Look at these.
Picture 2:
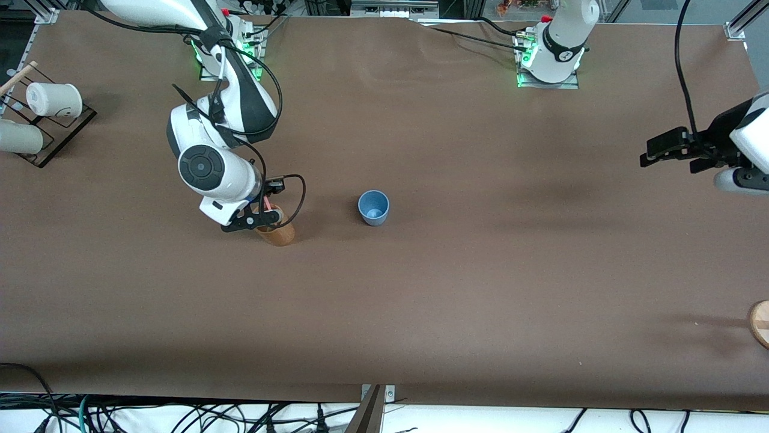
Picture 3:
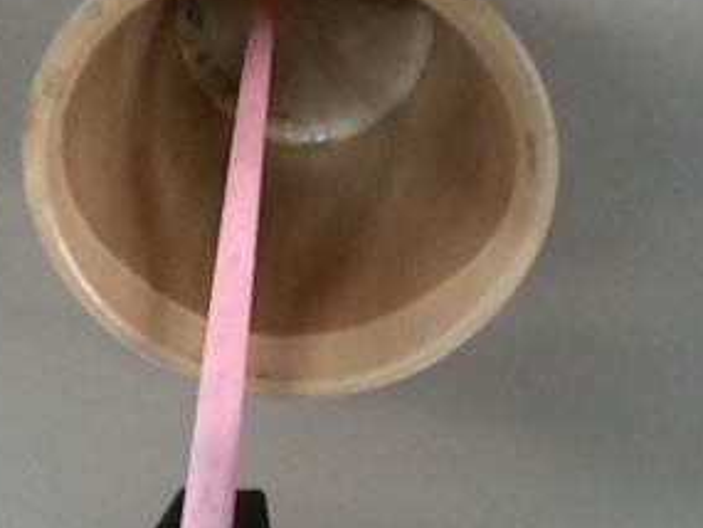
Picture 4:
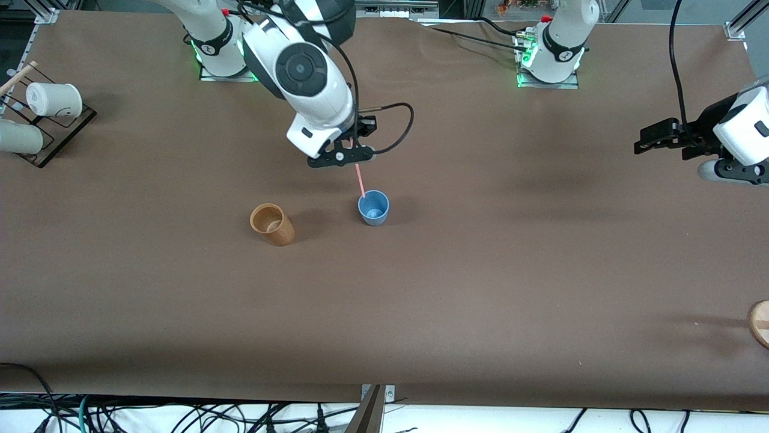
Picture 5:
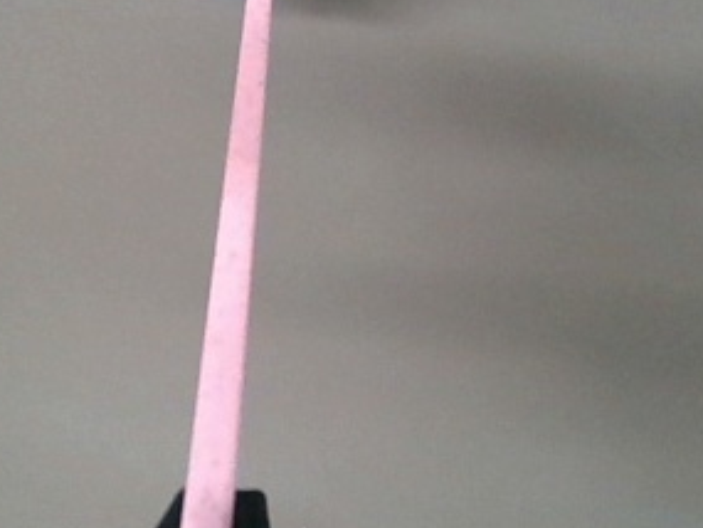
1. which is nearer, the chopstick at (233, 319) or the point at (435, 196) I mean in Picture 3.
chopstick at (233, 319)
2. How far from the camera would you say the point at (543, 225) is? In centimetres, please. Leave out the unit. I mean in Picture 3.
15.6
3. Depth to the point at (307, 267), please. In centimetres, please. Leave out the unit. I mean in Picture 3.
20.4
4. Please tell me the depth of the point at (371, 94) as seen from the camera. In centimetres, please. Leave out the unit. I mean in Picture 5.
39.9
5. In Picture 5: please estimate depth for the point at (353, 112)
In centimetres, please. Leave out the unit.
40.3
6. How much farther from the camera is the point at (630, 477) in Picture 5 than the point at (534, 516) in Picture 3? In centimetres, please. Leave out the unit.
13.5
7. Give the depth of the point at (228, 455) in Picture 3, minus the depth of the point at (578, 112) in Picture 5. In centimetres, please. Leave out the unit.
-24.6
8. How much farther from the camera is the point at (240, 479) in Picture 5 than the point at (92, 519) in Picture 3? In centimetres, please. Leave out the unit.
15.7
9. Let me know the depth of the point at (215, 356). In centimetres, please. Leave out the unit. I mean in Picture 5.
16.2
